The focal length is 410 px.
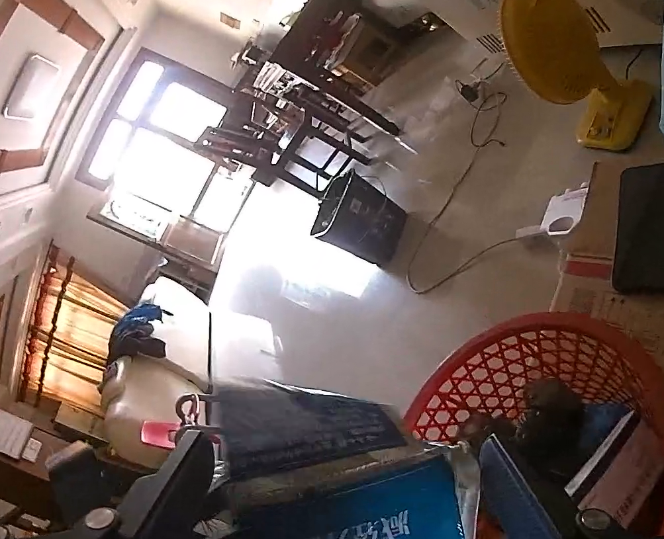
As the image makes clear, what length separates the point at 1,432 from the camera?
179.4 centimetres

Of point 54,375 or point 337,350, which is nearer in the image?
point 337,350

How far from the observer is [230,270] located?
4348mm

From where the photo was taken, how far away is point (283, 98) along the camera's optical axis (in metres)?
2.642

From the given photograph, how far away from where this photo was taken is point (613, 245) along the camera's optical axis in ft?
1.094

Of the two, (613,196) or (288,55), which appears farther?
(288,55)

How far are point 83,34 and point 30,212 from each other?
2.391m

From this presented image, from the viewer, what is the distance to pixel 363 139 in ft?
8.475

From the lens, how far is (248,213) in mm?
4669

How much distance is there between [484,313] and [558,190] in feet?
1.334

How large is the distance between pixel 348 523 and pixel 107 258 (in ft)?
19.492

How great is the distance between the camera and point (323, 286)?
82.31 inches

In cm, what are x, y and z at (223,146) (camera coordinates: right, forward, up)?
(-70.9, 253.8, 82.4)

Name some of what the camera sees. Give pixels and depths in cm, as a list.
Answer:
- blue foil packet (357, 526): 9.9 cm
- red basket (535, 325): 24.3 cm

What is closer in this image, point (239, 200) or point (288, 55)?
point (288, 55)

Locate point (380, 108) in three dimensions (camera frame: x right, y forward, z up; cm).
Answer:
(32.4, 261.4, 111.0)

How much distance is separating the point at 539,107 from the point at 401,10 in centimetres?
184.1

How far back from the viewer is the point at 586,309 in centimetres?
33.6
